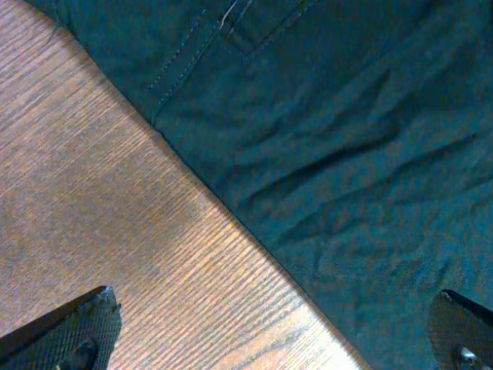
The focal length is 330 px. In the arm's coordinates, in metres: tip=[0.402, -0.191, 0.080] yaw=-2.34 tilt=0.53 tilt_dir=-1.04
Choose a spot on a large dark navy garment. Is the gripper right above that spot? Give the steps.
Large dark navy garment: pixel (384, 123)
Spot straight below the gripper: (248, 259)
Gap right in the picture ~ 0.084 m
Gap up in the picture ~ 0.081 m
Picture right, in the arm's axes = (cos(yaw), sin(yaw)) = (cos(-2.34), sin(-2.34)) = (-0.696, -0.718)
Picture up, in the arm's axes = (-sin(yaw), cos(yaw)) = (0.718, -0.696)
Move = gap right * picture right + gap up * picture up = 0.084 * (-0.696, -0.718) + 0.081 * (0.718, -0.696) = (0.000, -0.117) m
New position = tip + move = (0.402, -0.191) + (0.000, -0.117) = (0.402, -0.308) m
Distance to move = sqrt(0.000**2 + (-0.117)**2) = 0.117 m
Lined up (within 0.02 m)? 0.117 >= 0.02, so no
